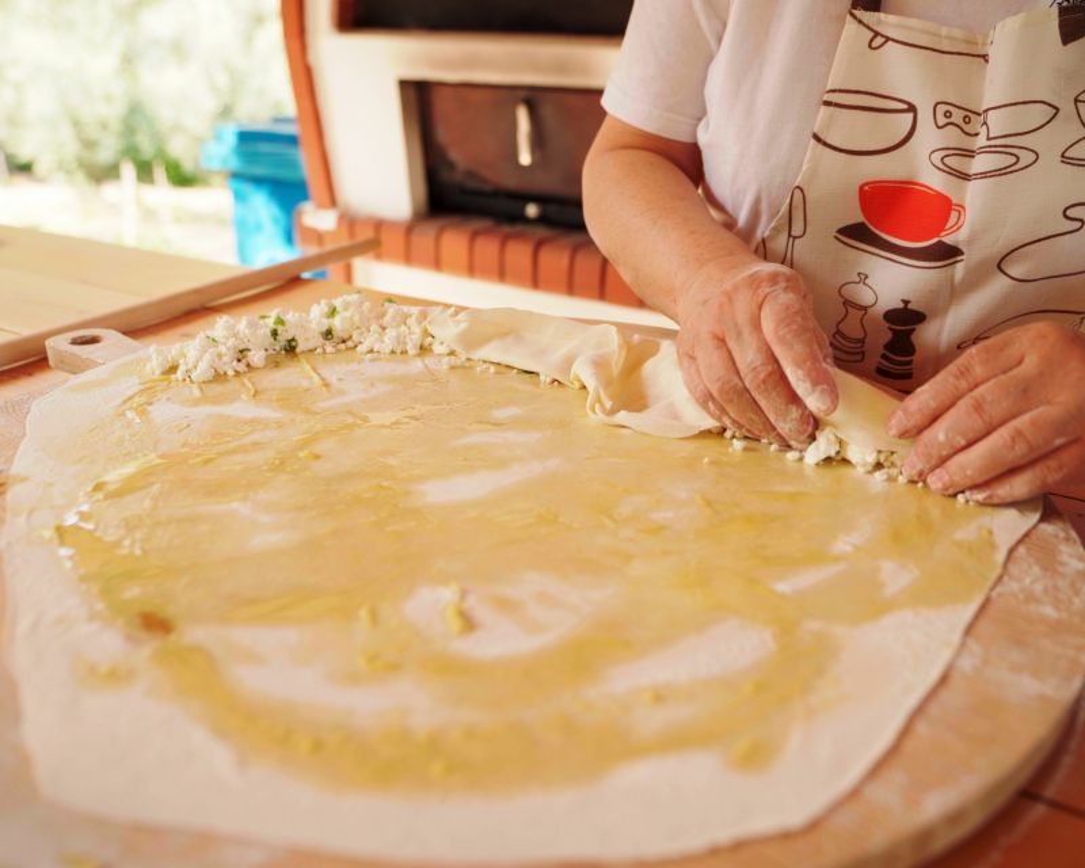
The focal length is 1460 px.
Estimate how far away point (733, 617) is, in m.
1.56
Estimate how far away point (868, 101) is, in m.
1.98
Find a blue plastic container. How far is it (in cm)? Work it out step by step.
Pixel: (261, 186)
Endpoints: (251, 124), (273, 262)
Apparent size = sqrt((273 - 251)^2 + (262 - 124)^2) = 140 px
True size: about 45.0 cm
Depth = focal length * true size / apparent size = 1460 * 45.0 / 140 = 469.3 cm
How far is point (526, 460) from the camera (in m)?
1.86
